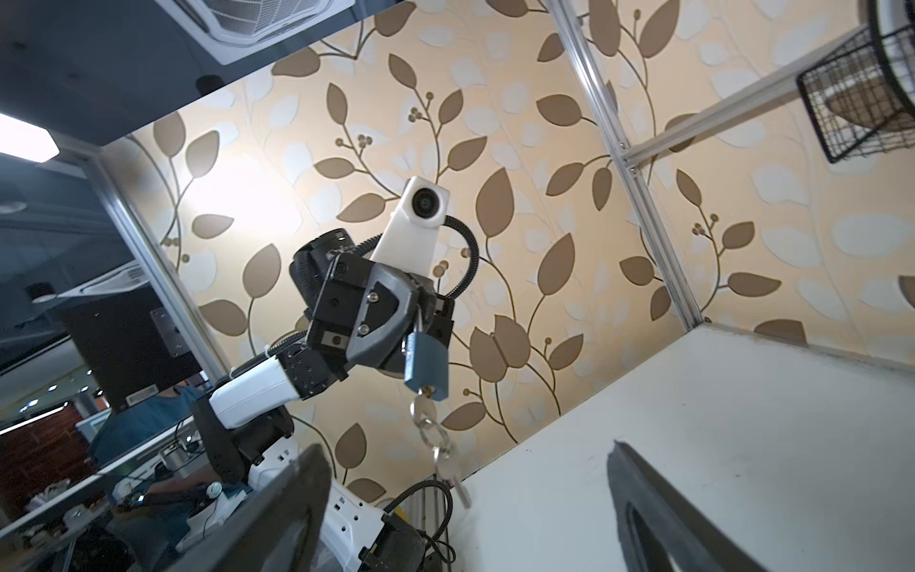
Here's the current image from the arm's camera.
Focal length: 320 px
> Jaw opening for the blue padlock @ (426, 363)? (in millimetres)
22 millimetres.
